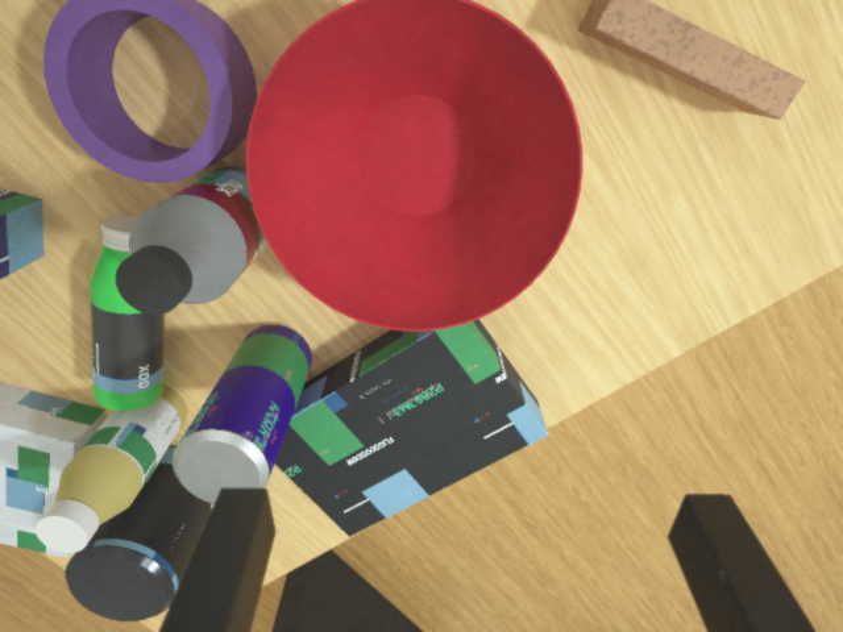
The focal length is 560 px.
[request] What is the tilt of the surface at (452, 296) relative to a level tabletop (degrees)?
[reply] 63 deg
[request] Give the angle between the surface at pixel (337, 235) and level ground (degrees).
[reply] 53 deg
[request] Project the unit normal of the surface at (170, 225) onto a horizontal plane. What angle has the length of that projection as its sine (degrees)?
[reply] 60 deg
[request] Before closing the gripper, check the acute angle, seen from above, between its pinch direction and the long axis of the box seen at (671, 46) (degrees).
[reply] 21 deg
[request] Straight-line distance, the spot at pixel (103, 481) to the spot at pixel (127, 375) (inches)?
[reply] 2.8 inches
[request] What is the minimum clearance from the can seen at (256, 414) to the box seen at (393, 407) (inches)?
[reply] 0.2 inches
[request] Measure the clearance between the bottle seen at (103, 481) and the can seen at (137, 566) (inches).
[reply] 0.5 inches
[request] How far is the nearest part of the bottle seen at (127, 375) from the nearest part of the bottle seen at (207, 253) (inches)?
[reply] 0.9 inches
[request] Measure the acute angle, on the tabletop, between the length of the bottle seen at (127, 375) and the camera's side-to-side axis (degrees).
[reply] 77 deg
